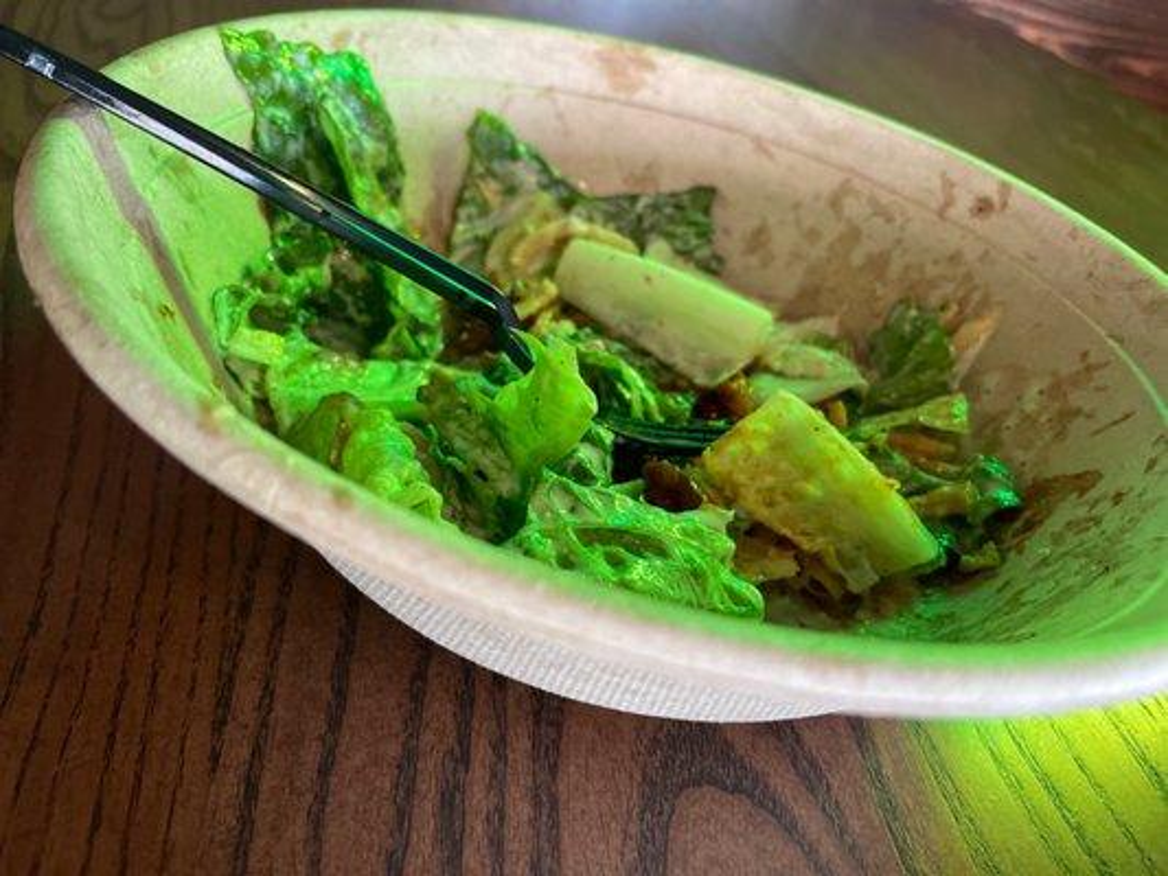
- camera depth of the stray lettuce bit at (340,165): 343 millimeters
